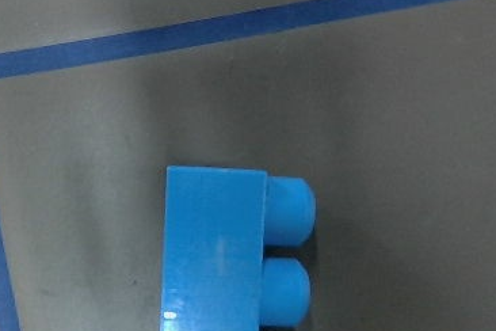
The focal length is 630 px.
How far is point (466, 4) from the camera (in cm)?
24.9
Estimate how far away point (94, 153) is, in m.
0.252
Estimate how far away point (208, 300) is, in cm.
22.7
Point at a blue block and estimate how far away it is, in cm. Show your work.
Pixel: (222, 290)
Edge pixels: (162, 291), (309, 298)
Size in pixels = √((309 − 162)² + (298 − 291)²) = 147 px
Real size ≈ 5.5 cm
Depth = focal length × real size ÷ size in pixels = 630 × 5.5 ÷ 147 = 23.6 cm
